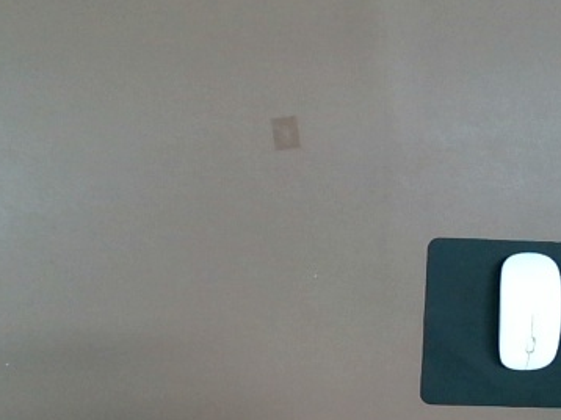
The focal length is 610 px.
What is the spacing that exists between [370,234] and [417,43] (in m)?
0.183

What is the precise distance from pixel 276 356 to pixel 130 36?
32.8 cm

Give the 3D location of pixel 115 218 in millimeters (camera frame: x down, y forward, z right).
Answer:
(9, 589, -155)

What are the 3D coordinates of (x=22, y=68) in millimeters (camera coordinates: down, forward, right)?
(-129, 597, -237)

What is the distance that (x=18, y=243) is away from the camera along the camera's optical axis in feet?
1.944

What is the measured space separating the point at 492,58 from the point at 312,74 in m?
0.170

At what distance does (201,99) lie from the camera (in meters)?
0.588

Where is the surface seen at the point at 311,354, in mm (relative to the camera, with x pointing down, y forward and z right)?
(140, 575, 30)

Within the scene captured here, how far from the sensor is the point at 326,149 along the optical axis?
0.581 metres

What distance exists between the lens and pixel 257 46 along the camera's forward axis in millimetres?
587

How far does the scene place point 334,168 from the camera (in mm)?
580

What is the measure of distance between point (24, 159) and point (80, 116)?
0.067 m

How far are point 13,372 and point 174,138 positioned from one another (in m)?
0.274

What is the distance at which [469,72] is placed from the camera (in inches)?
22.73

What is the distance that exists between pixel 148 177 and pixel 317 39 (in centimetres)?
20.4

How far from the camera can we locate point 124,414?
0.582 m

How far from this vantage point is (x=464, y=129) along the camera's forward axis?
0.576m

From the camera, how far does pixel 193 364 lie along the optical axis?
580 mm
